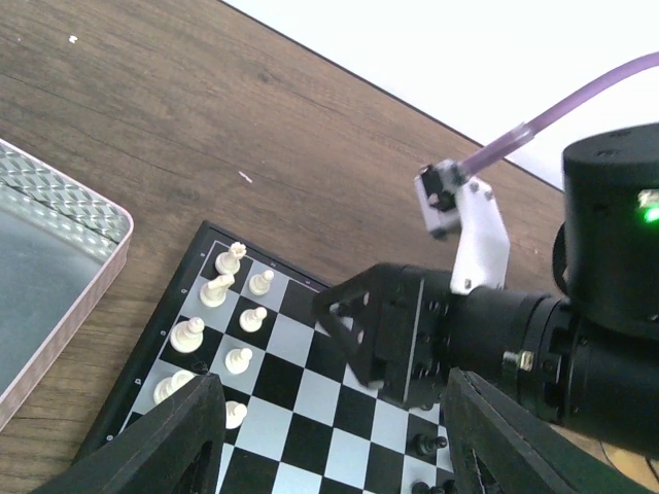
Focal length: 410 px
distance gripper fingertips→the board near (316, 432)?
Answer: roughly 7.9 inches
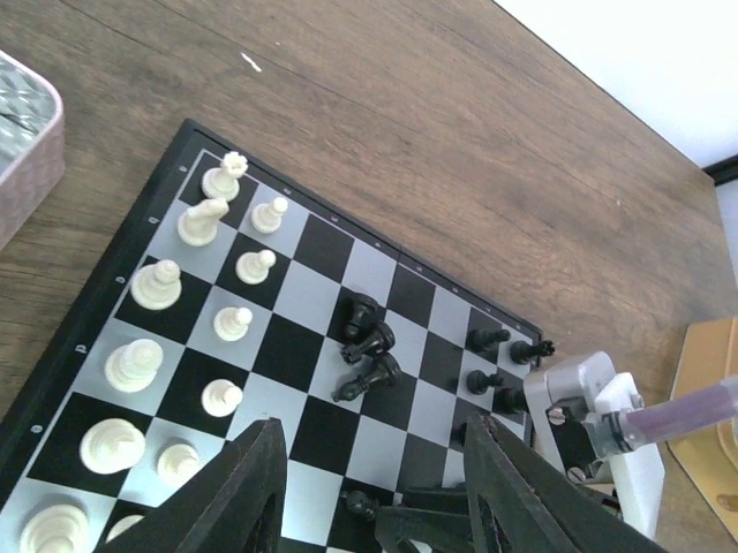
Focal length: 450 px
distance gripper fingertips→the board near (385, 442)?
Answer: roughly 6.2 inches
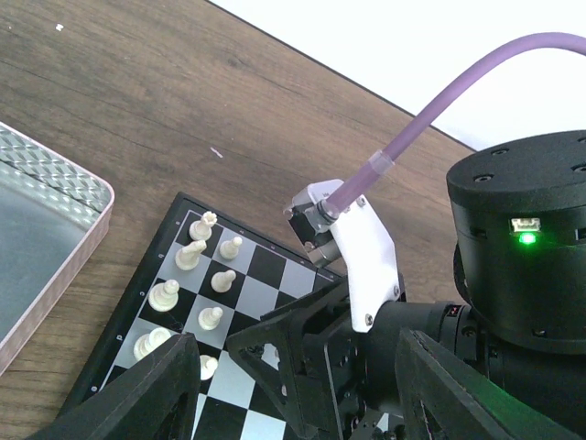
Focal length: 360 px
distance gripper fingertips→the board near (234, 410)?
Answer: roughly 7.2 inches
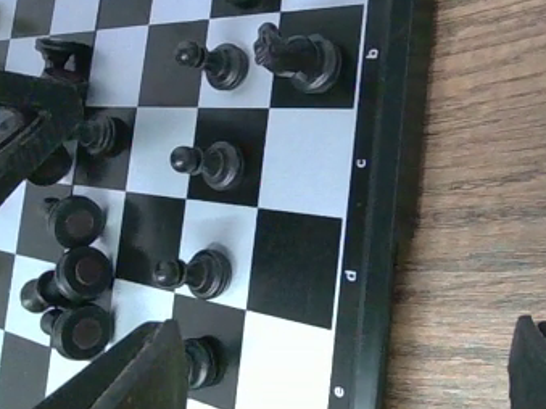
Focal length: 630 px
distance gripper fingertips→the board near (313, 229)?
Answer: roughly 3.6 inches
